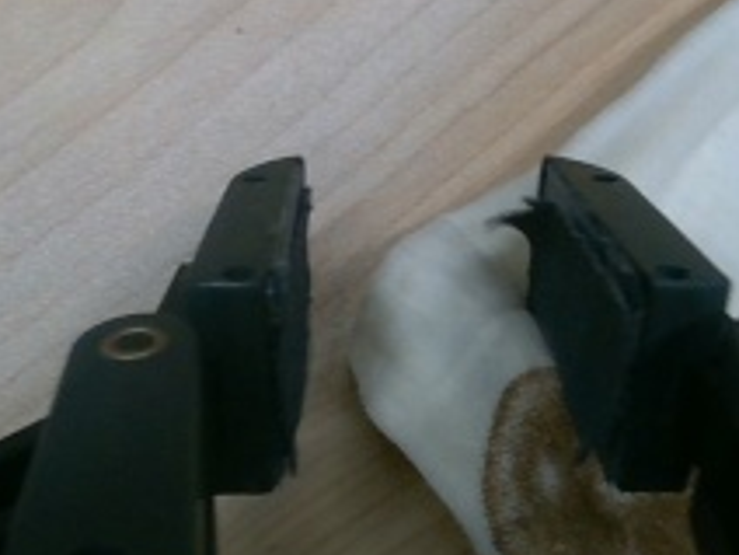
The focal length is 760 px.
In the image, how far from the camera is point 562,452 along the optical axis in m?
0.09

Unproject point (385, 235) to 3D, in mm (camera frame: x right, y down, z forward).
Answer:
(2, -6, 112)

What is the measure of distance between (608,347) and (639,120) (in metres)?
0.06

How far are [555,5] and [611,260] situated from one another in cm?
6.4

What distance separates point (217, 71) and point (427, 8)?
3.6 centimetres

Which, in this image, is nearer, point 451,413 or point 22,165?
point 451,413

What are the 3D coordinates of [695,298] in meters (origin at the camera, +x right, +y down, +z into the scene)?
(0.031, 0.002, 0.071)

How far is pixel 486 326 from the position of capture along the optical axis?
9.3 centimetres

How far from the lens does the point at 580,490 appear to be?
86 millimetres

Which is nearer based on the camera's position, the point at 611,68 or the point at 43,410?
the point at 43,410

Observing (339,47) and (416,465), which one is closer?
(416,465)

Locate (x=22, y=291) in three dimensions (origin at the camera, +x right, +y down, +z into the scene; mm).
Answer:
(-49, 2, 106)

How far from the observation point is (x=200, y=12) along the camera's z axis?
0.12 metres

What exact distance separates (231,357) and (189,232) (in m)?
0.04

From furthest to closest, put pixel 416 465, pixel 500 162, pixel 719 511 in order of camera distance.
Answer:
pixel 500 162 > pixel 416 465 > pixel 719 511

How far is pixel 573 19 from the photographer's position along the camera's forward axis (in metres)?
0.12

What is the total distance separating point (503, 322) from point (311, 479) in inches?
1.33

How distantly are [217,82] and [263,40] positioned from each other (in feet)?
0.03

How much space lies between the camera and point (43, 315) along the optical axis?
4.14 inches

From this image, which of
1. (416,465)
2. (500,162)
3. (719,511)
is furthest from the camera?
(500,162)

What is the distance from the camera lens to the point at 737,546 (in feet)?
0.22

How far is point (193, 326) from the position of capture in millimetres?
73

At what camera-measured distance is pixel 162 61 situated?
0.381ft
